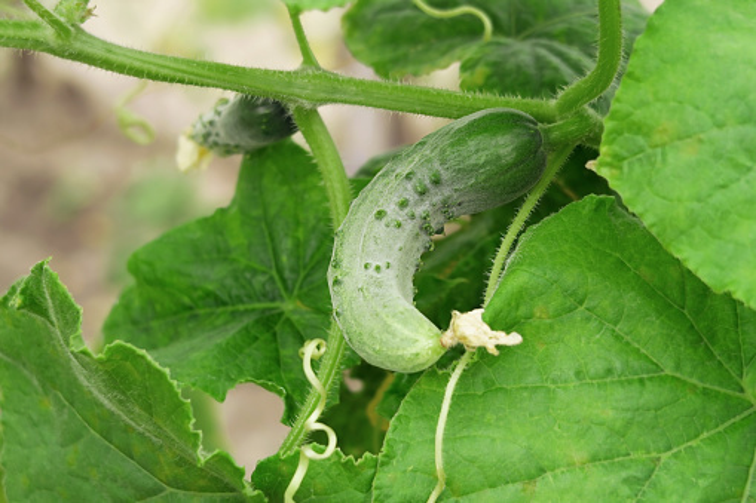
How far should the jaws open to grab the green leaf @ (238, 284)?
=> 9 cm.
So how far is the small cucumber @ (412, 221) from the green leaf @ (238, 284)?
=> 13 cm.
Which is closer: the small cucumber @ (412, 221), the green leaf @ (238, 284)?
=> The small cucumber.
